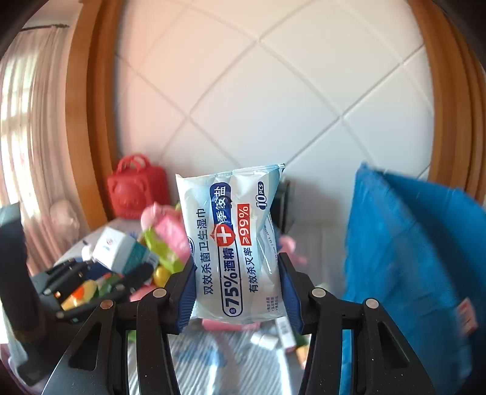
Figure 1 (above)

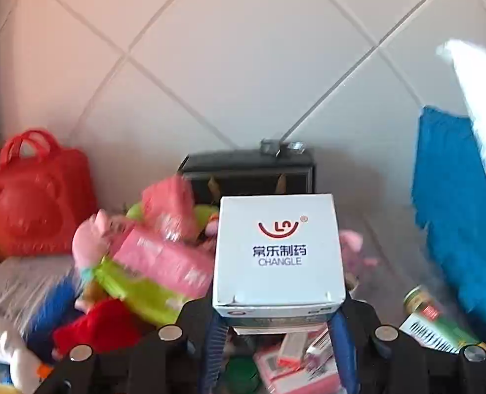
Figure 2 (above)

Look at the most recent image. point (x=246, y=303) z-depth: 3 inches
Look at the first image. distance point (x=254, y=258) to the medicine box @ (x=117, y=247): 5 inches
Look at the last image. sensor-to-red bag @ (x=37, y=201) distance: 21 inches
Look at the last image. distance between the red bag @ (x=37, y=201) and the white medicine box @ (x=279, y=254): 25 inches
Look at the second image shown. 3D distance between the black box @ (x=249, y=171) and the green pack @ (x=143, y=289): 13 inches
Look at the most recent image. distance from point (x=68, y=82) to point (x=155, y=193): 16 inches
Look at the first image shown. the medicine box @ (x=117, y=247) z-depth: 5 inches
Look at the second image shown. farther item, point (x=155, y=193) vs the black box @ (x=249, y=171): the black box @ (x=249, y=171)
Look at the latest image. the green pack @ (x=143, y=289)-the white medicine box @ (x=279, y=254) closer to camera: the white medicine box
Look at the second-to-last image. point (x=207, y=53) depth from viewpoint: 21 inches
